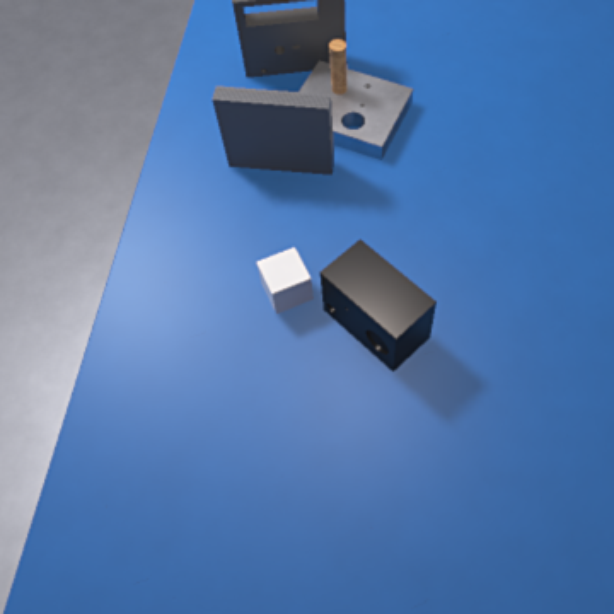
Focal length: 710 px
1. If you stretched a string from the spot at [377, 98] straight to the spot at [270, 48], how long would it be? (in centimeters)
16
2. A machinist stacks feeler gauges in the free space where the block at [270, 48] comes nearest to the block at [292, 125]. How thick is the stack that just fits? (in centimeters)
13
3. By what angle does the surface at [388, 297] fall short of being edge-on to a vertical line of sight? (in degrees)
90
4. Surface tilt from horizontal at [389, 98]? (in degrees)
0
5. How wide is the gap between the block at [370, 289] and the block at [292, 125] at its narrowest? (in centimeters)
16
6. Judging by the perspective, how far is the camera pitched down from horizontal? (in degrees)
60
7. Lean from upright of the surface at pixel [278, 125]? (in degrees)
0
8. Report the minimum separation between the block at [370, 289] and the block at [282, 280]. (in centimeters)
2
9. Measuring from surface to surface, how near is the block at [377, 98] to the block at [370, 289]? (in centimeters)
18
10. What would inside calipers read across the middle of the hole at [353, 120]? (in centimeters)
3
